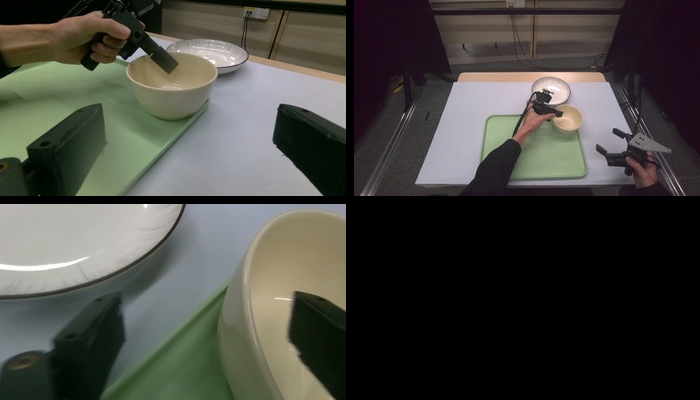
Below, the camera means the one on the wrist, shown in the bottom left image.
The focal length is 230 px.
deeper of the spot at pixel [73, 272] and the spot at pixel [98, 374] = spot at pixel [73, 272]
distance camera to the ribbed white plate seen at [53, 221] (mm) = 138
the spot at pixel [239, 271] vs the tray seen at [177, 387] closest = spot at pixel [239, 271]
